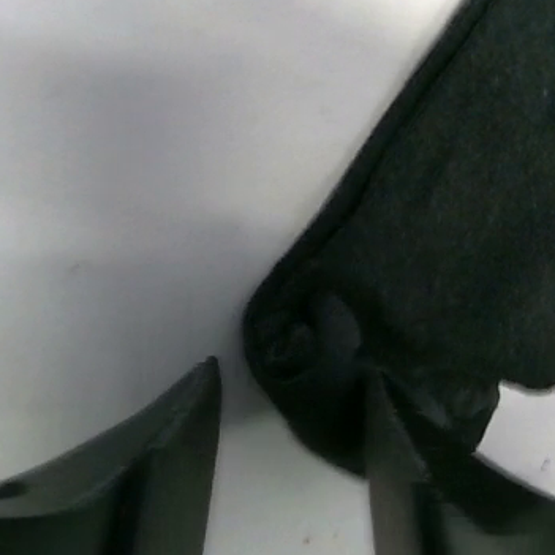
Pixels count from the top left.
Query: Are the gripper and the black ankle sock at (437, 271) aligned to within 20 mm? (yes/no)
Result: No
Query: 52 mm forward along the gripper axis — would that still leave it short of the black ankle sock? (yes/no)
Result: No
